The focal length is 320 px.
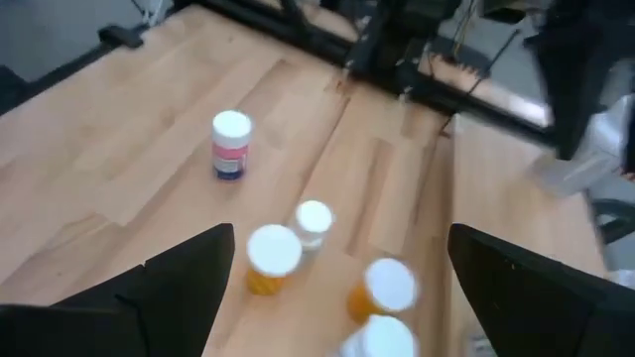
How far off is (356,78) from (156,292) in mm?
548

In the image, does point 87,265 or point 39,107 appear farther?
point 39,107

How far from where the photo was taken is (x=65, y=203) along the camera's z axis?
1.025 feet

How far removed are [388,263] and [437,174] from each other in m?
0.229

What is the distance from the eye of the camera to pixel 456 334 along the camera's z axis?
0.287 m

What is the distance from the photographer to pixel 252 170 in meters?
0.393

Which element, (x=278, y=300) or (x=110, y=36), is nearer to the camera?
(x=278, y=300)

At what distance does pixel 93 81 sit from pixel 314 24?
40.0 cm

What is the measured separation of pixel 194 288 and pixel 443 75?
0.667 metres

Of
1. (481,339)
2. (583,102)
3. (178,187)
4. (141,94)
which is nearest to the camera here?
(583,102)

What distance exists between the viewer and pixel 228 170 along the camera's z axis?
35.4 centimetres

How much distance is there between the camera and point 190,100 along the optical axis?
0.437 m

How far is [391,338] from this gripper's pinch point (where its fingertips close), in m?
0.160

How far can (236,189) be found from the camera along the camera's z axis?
1.217ft

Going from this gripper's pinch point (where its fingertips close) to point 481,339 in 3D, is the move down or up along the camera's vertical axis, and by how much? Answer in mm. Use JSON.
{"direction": "down", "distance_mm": 108}

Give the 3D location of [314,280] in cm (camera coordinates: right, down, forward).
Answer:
(-0.1, 10.2, 33.0)

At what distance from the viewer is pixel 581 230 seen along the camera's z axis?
16.17 inches

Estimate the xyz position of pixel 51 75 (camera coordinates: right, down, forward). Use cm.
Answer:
(-33.1, -13.2, 40.1)

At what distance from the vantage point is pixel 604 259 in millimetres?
402

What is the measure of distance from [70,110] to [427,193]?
457mm

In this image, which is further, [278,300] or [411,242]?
[411,242]

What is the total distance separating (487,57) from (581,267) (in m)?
2.965

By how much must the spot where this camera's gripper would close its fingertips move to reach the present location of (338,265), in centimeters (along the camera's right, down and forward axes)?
(1.5, 7.2, 23.8)

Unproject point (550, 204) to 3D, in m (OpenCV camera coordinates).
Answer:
(0.312, 0.032, 0.425)

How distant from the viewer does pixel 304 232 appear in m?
0.289

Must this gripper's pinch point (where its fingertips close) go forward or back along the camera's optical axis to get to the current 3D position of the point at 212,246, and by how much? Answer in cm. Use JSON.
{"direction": "back", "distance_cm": 2.2}

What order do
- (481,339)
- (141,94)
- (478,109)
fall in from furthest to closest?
(478,109) → (141,94) → (481,339)
